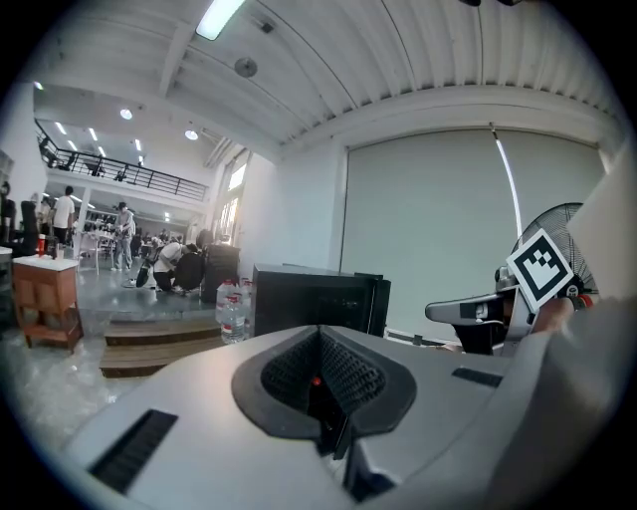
I need to know: is the surface at (x=304, y=137) nearer the camera than the fridge is? (Y/N)
N
